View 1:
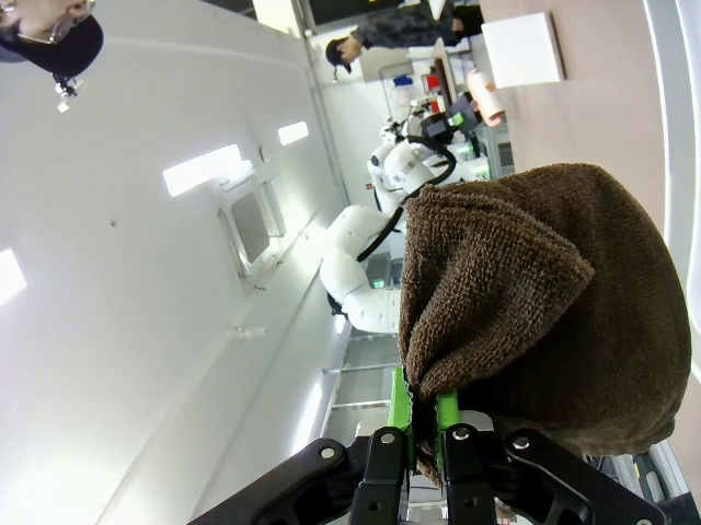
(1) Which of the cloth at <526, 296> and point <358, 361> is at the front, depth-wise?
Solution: The cloth at <526, 296>
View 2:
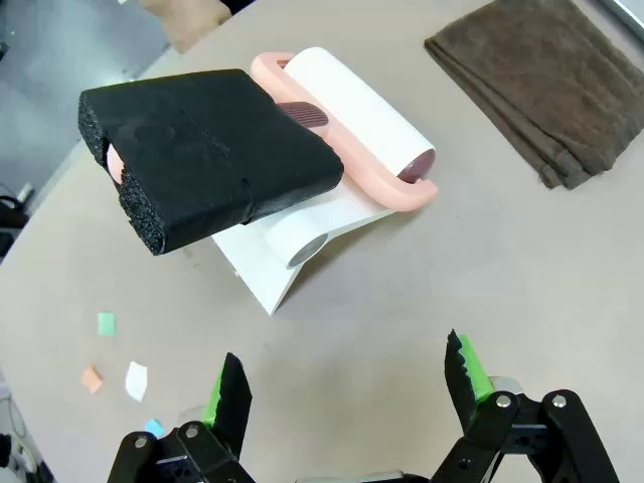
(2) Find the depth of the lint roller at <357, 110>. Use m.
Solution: 0.19 m
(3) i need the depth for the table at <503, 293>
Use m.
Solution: 0.23 m
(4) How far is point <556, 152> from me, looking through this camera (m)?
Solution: 0.22 m
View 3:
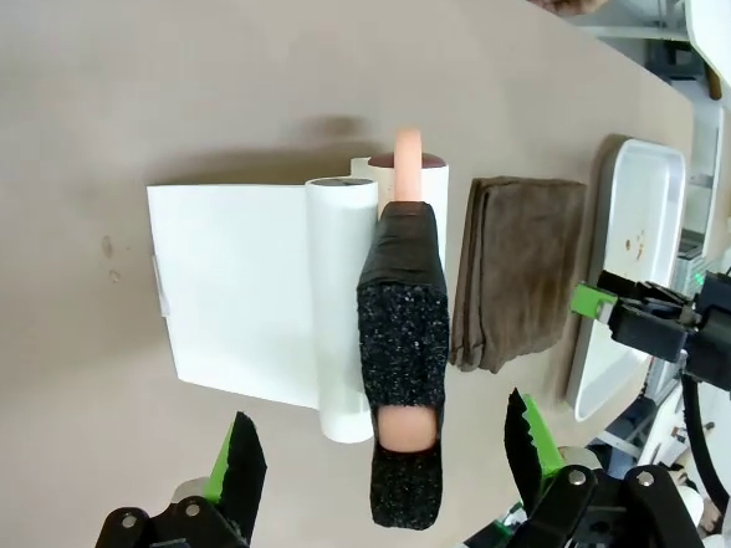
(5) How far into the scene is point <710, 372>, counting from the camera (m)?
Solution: 0.26 m
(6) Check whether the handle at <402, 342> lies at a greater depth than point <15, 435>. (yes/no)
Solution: No
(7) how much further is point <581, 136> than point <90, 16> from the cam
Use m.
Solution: 0.25 m
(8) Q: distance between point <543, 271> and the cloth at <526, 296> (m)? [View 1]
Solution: 0.01 m
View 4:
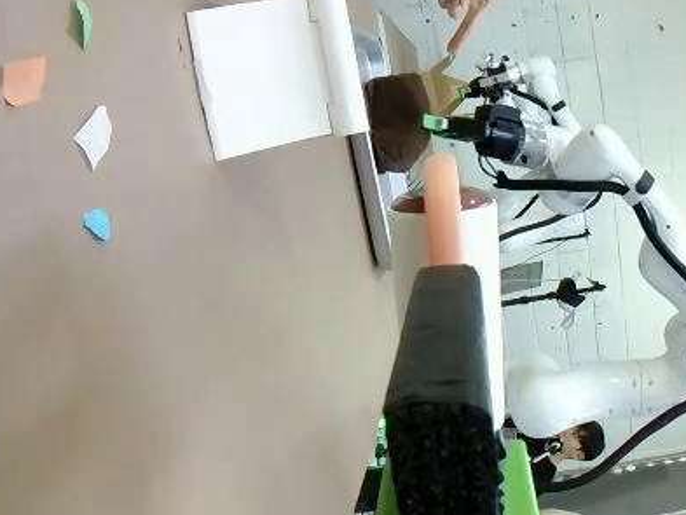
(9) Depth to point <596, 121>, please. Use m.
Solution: 3.70 m
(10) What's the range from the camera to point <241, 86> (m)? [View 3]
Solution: 0.21 m
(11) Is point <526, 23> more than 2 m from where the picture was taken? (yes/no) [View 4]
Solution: Yes
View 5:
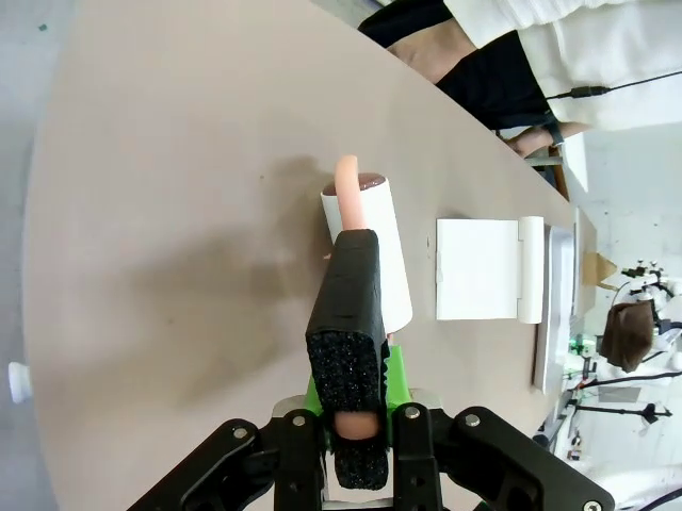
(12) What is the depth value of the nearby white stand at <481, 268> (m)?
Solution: 0.37 m
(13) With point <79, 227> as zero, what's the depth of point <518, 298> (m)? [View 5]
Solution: 0.22 m
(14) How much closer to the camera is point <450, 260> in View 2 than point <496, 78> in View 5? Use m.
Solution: 0.30 m
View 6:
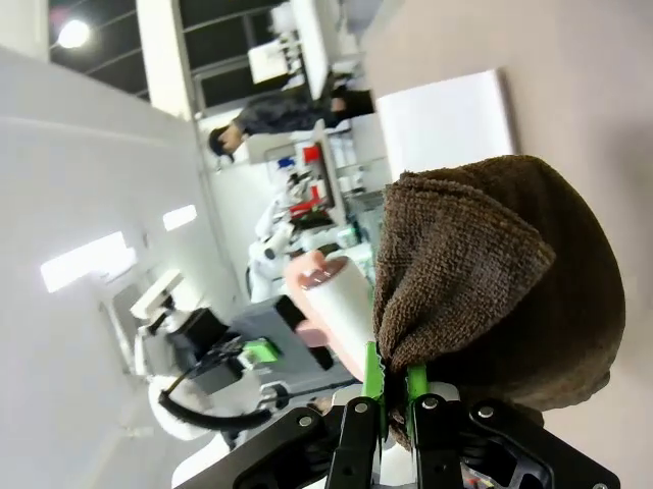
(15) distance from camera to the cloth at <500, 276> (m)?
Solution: 0.11 m
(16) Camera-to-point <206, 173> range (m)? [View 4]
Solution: 0.40 m
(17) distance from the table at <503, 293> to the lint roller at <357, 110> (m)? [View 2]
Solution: 0.15 m
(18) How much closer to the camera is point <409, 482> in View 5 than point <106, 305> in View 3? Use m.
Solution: 0.11 m
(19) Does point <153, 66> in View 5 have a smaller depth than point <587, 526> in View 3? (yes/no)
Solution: No
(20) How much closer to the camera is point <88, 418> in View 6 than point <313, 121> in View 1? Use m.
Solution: 3.61 m
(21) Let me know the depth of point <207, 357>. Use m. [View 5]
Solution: 0.20 m
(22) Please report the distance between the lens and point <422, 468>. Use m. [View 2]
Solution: 0.22 m
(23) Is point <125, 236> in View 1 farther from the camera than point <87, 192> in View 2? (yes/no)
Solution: Yes
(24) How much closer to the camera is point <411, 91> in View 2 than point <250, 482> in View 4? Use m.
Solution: 0.13 m
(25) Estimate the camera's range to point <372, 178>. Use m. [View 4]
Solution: 0.85 m
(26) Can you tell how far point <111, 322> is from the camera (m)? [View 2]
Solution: 0.27 m
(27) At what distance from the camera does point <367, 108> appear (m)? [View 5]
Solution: 0.29 m
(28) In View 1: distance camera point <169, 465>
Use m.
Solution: 1.87 m
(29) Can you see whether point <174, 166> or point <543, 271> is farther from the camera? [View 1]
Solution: Point <174, 166>
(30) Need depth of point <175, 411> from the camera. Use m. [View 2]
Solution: 0.25 m
